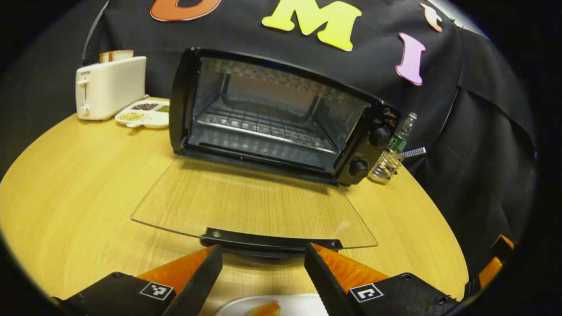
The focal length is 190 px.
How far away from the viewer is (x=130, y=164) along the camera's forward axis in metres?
0.207

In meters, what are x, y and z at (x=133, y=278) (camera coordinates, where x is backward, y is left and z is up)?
(-0.052, 0.077, -0.071)

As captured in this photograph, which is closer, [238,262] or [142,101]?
[238,262]

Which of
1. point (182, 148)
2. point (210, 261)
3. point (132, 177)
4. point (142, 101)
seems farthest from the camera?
point (142, 101)

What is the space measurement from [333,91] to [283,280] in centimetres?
26.3

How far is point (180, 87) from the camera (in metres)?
0.192

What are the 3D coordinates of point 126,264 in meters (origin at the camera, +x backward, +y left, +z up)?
(-0.095, 0.141, -0.108)

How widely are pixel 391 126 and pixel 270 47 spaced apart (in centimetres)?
47.8

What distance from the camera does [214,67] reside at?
8.00 inches

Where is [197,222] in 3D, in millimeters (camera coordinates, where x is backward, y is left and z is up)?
(-176, 91, -79)

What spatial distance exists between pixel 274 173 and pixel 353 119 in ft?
0.539

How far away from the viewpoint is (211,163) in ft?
0.894

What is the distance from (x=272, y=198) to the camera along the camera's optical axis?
250 millimetres

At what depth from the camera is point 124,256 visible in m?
0.101

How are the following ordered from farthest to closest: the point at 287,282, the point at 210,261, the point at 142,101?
the point at 142,101
the point at 287,282
the point at 210,261

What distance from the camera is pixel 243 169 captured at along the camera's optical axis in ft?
0.931

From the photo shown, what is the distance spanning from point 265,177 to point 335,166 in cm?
12.0

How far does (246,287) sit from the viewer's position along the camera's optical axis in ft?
0.422

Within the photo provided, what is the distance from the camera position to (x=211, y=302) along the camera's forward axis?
0.103 metres

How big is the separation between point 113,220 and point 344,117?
1.251ft

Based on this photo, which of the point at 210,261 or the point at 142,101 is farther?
the point at 142,101

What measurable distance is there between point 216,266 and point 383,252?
23.2 centimetres

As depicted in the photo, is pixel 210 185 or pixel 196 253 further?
pixel 210 185
